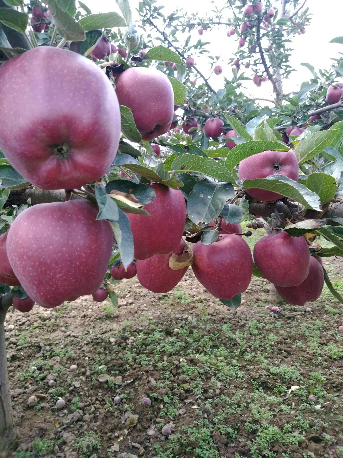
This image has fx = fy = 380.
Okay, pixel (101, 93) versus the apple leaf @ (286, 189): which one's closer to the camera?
Pixel (101, 93).
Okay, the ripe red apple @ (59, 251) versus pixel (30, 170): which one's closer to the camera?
Pixel (30, 170).
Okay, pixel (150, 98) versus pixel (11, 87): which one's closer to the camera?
Pixel (11, 87).
